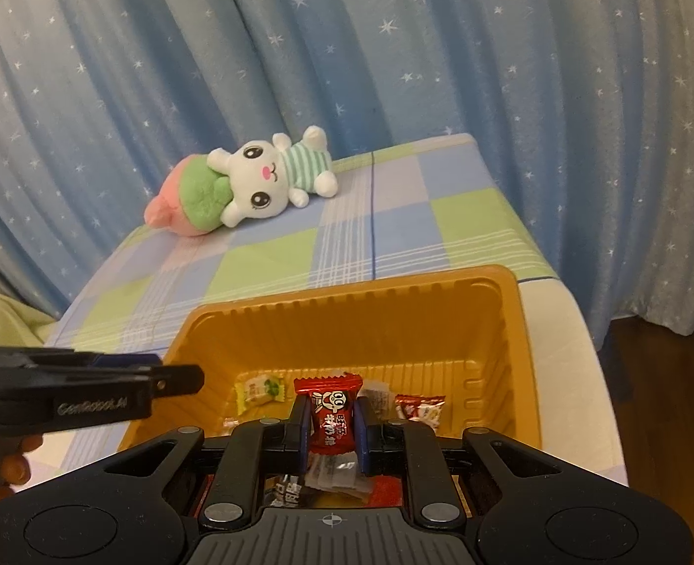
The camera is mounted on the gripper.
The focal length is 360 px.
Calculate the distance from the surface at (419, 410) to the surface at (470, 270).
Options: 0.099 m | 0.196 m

0.099 m

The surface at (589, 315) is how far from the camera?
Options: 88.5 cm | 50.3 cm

88.5 cm

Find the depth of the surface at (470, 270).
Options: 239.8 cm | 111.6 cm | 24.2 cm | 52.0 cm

24.2 cm

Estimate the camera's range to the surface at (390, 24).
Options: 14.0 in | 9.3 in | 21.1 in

21.1 in

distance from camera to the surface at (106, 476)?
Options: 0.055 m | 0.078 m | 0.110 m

0.055 m

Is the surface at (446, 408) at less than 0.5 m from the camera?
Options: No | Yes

Yes

